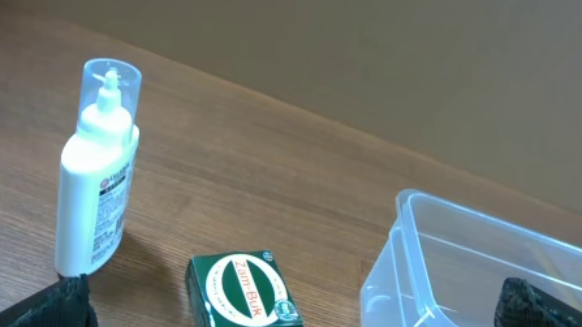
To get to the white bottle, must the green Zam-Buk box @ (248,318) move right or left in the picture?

Left.

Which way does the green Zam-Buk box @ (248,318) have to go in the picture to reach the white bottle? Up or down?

Up.

